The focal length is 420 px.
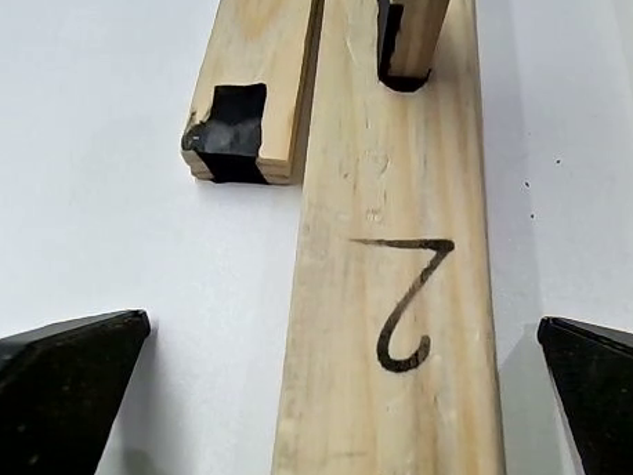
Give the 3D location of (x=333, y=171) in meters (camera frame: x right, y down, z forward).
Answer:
(0.004, -0.014, 0.091)

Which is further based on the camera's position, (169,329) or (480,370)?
(169,329)

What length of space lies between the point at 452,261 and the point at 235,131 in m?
0.06

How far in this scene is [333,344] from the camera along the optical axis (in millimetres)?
76

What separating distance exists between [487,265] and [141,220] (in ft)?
0.29

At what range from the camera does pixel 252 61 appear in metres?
0.11

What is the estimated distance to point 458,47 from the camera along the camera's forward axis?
9.7cm

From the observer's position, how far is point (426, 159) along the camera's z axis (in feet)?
0.29

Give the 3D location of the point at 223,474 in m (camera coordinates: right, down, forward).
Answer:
(-0.021, 0.054, 0.093)

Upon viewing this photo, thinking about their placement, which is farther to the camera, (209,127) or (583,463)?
(209,127)

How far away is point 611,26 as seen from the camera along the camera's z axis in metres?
0.13

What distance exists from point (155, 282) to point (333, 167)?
0.183ft

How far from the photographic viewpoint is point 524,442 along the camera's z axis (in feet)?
0.27

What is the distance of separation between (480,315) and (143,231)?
8.9cm

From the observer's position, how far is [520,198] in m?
0.11

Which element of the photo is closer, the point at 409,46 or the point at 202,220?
the point at 409,46

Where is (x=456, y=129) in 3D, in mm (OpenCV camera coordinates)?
(30, -23, 90)

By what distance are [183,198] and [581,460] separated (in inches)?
4.47

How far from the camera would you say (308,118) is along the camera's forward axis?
0.376 feet

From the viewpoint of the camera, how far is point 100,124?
0.14 m

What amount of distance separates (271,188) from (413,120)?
0.04 m
